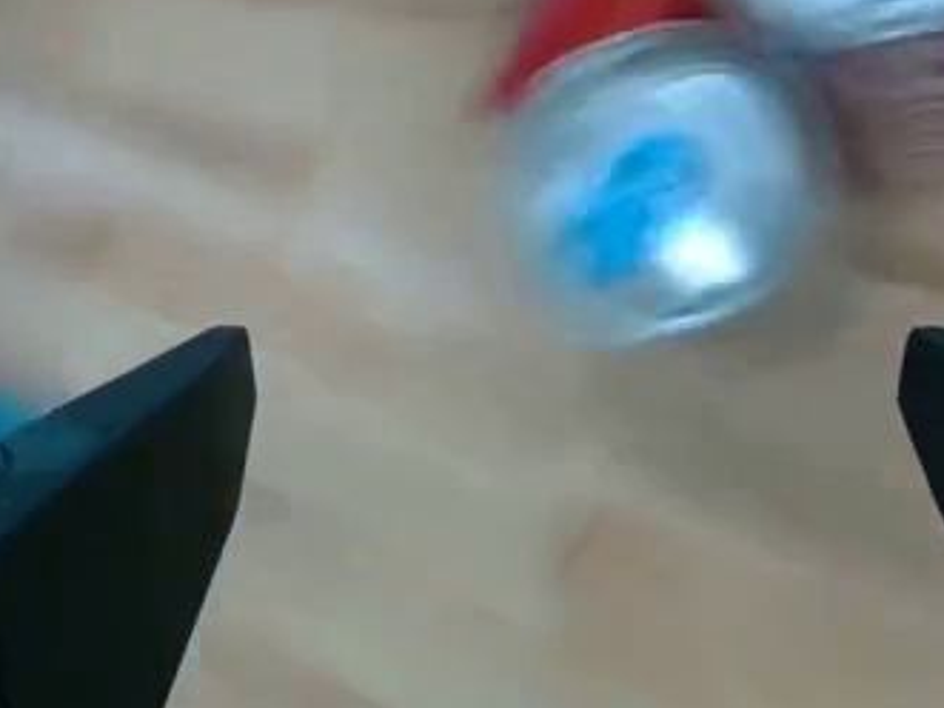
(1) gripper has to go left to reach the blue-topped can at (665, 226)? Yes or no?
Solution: no
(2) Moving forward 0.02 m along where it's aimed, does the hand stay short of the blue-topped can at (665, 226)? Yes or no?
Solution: yes
